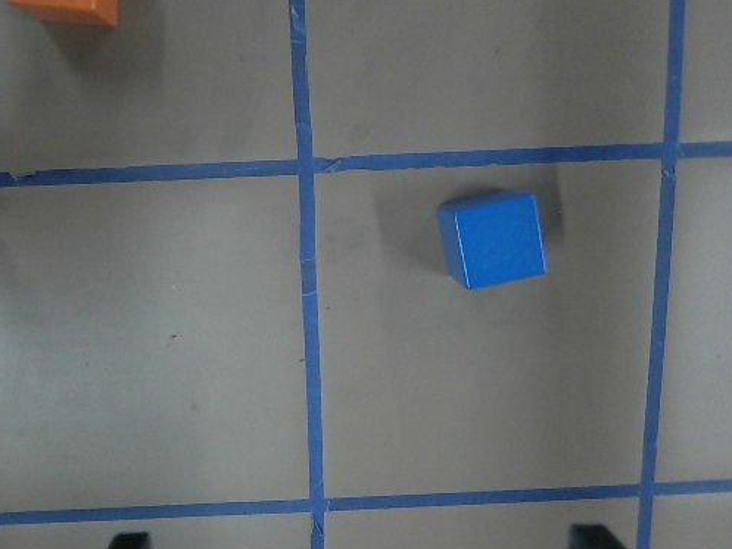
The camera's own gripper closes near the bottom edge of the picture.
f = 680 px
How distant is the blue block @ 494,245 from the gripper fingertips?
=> 0.281 m
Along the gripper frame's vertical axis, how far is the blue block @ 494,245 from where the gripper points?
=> up: 0.061 m
